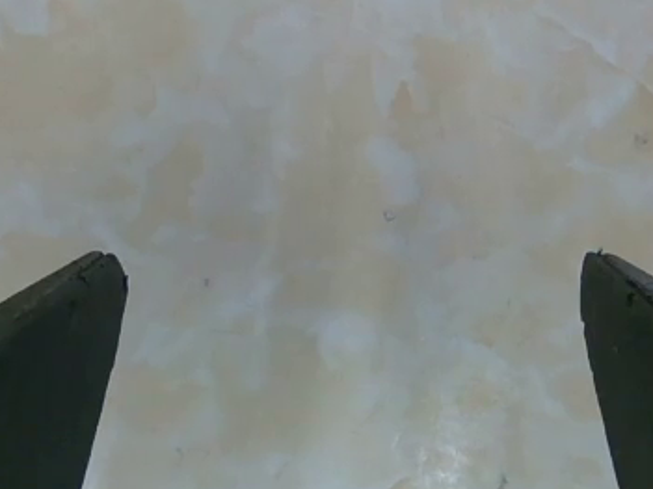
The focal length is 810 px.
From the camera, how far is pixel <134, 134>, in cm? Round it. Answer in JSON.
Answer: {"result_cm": 25}
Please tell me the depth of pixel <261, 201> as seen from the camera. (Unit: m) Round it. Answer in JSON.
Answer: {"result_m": 0.26}
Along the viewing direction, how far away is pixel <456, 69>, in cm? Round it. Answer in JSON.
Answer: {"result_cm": 28}
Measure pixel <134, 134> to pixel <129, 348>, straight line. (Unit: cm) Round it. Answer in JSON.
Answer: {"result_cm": 7}
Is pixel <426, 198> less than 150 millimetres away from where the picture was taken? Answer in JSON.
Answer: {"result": false}
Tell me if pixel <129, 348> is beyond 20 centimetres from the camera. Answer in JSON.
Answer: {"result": true}
